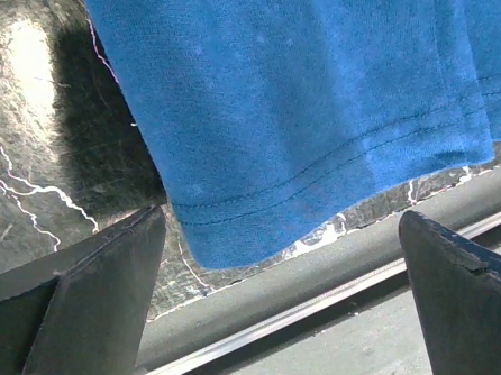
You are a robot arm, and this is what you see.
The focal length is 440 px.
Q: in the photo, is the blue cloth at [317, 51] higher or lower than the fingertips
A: In the photo, the blue cloth at [317, 51] appears higher than the fingertips.
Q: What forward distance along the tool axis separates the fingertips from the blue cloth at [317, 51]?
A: Roughly 1.4 inches ahead of the tips.
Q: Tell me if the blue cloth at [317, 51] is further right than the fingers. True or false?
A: True.
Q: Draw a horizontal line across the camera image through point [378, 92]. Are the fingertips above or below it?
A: The fingertips appear below point [378, 92] in the camera image.
